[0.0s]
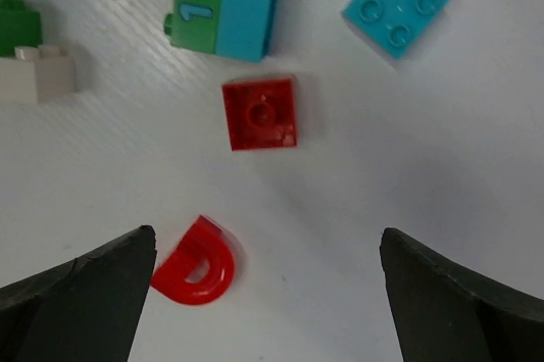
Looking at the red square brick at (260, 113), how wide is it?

0.032 meters.

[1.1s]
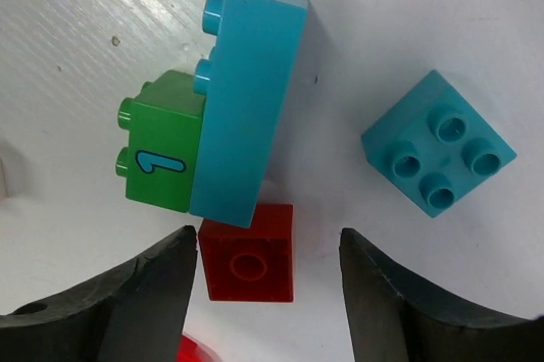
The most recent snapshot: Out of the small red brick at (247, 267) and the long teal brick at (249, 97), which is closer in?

The long teal brick.

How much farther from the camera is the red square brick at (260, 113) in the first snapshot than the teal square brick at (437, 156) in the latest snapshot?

0.067 meters.

